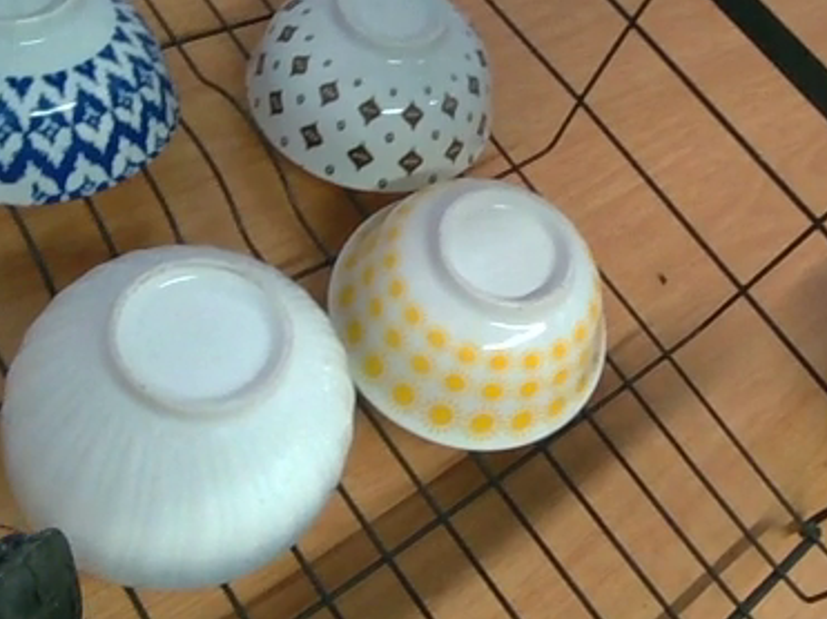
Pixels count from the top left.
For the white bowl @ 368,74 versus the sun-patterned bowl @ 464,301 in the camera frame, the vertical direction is up.
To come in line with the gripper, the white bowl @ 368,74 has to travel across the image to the right.
